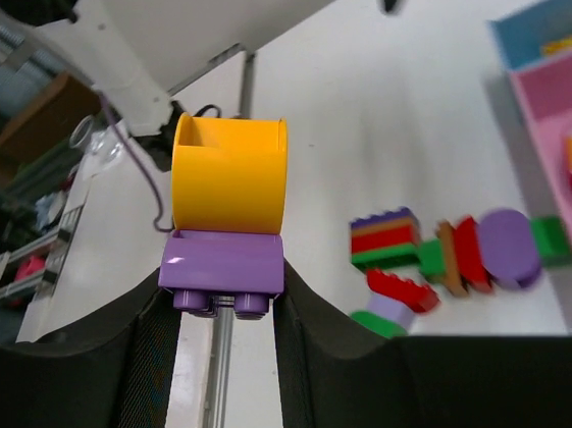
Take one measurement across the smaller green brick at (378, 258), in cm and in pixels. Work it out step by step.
Physical span ≈ 6.1 cm
Endpoints: (352, 263), (416, 253)
Span in pixels = √((416 − 352)² + (263 − 253)²) = 65 px
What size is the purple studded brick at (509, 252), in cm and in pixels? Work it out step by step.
Physical span ≈ 6.6 cm
Endpoints: (497, 210), (519, 288)
Span in pixels = √((519 − 497)² + (288 − 210)²) = 81 px
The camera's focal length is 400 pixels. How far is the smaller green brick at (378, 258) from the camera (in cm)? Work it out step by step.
Distance = focal length × physical span ÷ span in pixels = 400 × 6.1 ÷ 65 = 37.5 cm
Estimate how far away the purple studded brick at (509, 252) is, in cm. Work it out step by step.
Distance = focal length × physical span ÷ span in pixels = 400 × 6.6 ÷ 81 = 32.6 cm
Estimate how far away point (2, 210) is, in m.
2.274
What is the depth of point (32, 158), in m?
4.118
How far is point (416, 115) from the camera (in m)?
0.476
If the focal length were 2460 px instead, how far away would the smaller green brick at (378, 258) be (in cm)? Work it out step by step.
Distance = focal length × physical span ÷ span in pixels = 2460 × 6.1 ÷ 65 = 230.9 cm
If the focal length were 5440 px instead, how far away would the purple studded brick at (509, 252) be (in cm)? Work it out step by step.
Distance = focal length × physical span ÷ span in pixels = 5440 × 6.6 ÷ 81 = 443.3 cm
